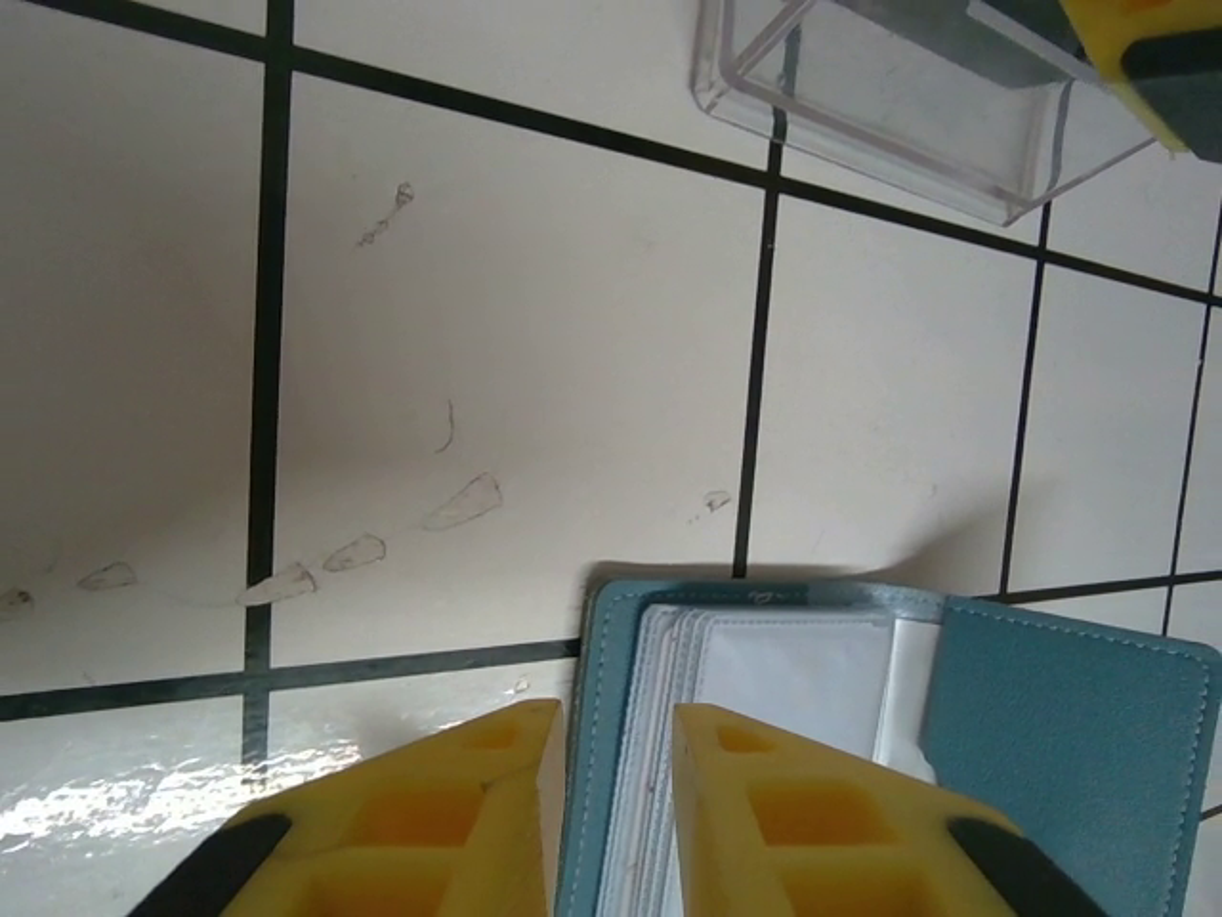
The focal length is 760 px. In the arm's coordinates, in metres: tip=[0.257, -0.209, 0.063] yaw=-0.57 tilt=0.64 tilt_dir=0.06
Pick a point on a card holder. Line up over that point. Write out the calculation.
Card holder: pixel (1068, 744)
Where the gripper would land: (465, 620)
Gap right in the image ≈ 0.130 m
Gap up in the image ≈ -0.039 m
Image right, in the arm's axes = (cos(yaw), sin(yaw)) = (cos(-0.57), sin(-0.57)) = (0.842, -0.540)
Image up, in the arm's axes = (-sin(yaw), cos(yaw)) = (0.540, 0.842)
Move = gap right · image right + gap up · image up = 0.130 · (0.842, -0.540) + (-0.039) · (0.540, 0.842) = (0.088, -0.103) m
Target = tip + move = (0.257, -0.209) + (0.088, -0.103) = (0.345, -0.312) m
Distance to move = √(0.088² + (-0.103)²) = 0.135 m
Lined up already (within 0.02 m)? 0.135 ≥ 0.02, so no
